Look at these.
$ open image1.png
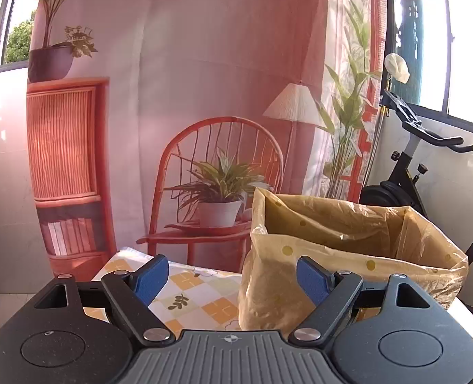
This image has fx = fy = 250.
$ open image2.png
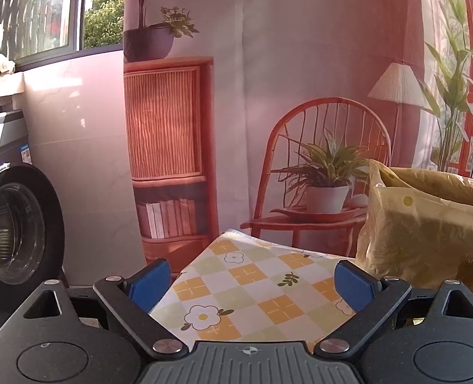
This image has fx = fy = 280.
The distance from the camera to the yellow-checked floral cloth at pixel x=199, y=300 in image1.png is 0.458 metres.
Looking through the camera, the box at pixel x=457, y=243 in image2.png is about 0.232 metres away.
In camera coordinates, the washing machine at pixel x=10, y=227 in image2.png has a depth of 0.812 metres.
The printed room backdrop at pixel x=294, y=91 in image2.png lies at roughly 0.669 metres from the camera.
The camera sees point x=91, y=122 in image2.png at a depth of 0.935 metres.
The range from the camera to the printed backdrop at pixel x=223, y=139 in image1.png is 0.693 metres.
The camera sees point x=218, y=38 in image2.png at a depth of 0.589 metres.
